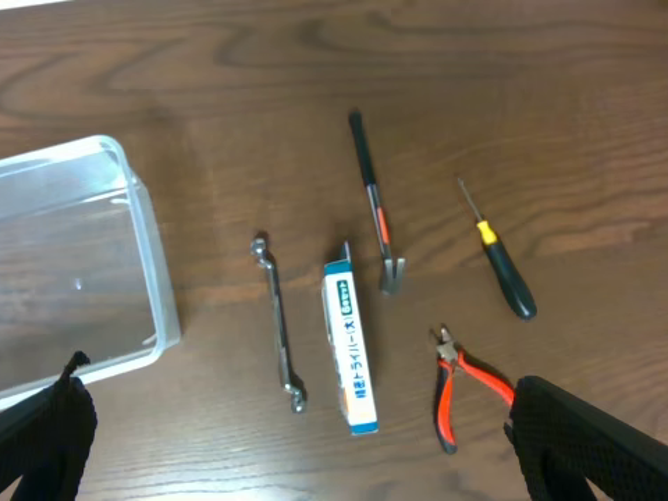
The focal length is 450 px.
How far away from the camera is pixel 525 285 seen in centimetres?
43.4

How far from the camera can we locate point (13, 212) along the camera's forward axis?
417 mm

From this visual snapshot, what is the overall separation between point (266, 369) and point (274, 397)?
0.026 m

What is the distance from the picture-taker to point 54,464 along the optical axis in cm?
8.0

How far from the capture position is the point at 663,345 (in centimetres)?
45.4

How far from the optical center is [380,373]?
0.428 m

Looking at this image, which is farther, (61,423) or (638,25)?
(638,25)

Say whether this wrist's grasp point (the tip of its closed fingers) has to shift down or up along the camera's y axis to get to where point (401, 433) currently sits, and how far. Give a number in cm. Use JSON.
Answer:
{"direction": "down", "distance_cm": 13.4}

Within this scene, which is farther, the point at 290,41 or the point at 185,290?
the point at 290,41

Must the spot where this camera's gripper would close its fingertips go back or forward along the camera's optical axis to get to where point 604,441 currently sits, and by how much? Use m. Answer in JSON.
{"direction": "back", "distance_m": 0.024}

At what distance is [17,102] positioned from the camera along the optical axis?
44.1 cm

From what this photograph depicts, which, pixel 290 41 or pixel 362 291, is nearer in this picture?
pixel 362 291

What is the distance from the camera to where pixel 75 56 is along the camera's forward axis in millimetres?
454

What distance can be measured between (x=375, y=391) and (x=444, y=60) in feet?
1.135

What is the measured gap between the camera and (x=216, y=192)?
44.3cm

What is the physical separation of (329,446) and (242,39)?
1.370 ft

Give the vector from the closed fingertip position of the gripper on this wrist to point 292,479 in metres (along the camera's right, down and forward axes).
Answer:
(-0.030, 0.173, 0.312)

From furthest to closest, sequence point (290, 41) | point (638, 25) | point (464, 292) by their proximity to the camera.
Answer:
point (638, 25) → point (290, 41) → point (464, 292)

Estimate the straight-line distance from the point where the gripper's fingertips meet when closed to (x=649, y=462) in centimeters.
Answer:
5.9

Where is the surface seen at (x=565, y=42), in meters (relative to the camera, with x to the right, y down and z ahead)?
(0.246, -0.222, 0.498)

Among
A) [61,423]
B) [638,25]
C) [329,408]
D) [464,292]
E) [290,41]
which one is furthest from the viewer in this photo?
[638,25]

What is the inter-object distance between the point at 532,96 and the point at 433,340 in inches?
10.78

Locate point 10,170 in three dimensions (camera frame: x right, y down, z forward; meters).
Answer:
(-0.261, -0.064, 0.341)

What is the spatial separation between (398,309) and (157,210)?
25.5 cm

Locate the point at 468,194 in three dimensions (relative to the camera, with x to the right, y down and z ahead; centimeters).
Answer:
(13.2, -5.6, 46.1)

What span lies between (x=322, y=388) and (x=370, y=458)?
0.076m

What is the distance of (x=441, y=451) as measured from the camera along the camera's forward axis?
0.421m
